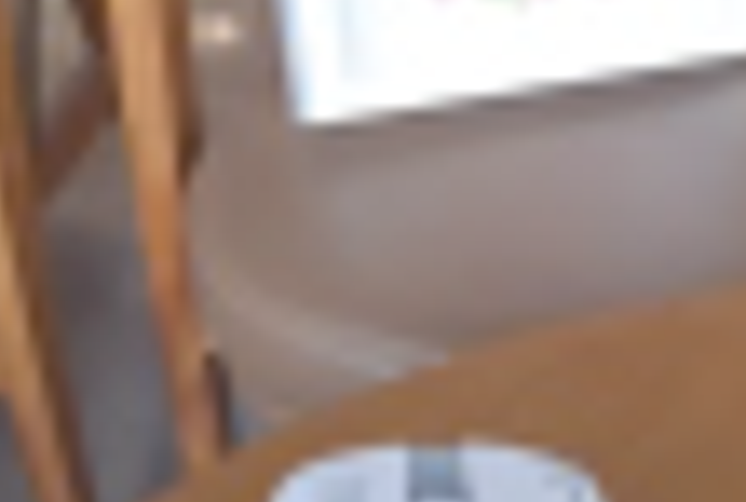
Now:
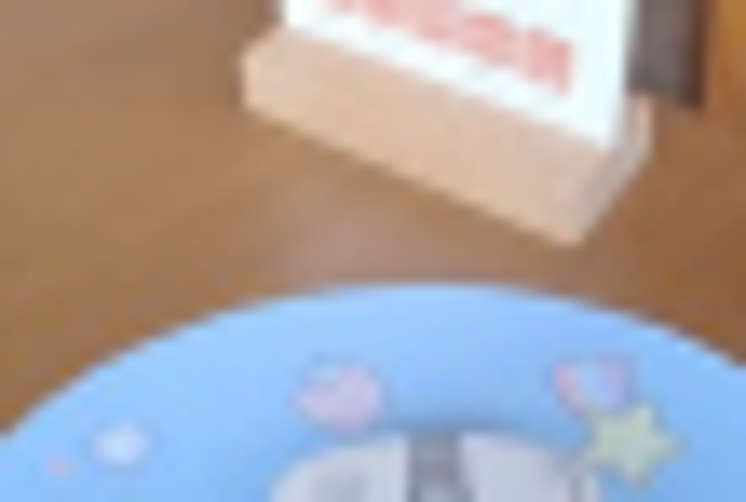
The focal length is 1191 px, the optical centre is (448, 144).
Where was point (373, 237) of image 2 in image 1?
out of view
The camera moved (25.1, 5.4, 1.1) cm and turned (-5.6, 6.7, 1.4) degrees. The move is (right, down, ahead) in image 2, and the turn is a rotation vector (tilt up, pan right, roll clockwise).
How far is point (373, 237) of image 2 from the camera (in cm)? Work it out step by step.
In image 1: out of view, so can't triangulate
Depth by eye ~ 28.6 cm
